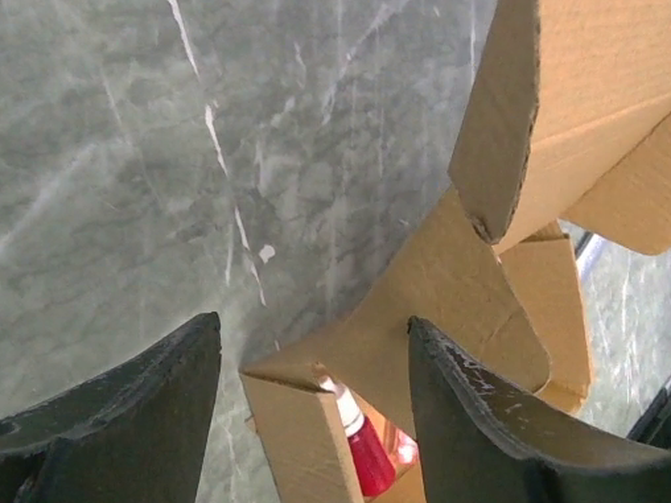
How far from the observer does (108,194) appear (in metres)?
0.196

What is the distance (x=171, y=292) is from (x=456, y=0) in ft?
0.788

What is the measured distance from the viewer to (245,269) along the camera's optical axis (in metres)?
0.231

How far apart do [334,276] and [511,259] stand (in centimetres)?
11.7

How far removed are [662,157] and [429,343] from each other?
6.01 inches

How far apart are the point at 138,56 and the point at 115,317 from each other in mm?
93

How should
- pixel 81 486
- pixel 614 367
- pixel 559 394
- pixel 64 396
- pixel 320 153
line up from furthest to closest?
pixel 614 367 → pixel 559 394 → pixel 320 153 → pixel 64 396 → pixel 81 486

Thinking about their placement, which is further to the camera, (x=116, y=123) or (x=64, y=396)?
(x=116, y=123)

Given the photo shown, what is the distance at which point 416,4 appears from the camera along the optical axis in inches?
12.11

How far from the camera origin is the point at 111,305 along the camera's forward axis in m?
0.195

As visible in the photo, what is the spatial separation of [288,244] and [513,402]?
0.547 feet

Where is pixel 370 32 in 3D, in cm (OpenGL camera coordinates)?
(1.7, 10.8, -28.3)

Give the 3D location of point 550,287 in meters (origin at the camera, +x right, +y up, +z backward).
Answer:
(0.119, -0.020, -0.315)

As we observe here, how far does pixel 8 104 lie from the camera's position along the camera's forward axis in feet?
0.580

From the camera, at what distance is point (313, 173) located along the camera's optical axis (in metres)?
0.256

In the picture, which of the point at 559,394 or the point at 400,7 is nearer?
the point at 400,7

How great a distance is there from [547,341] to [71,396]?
290 millimetres

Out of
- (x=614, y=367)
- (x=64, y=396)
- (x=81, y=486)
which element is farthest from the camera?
(x=614, y=367)

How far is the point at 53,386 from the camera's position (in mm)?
182

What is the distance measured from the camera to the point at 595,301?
436mm

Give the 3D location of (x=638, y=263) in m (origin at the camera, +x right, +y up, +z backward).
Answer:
(0.263, -0.010, -0.492)

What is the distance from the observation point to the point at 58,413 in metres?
0.082

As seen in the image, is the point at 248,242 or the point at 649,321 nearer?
the point at 248,242
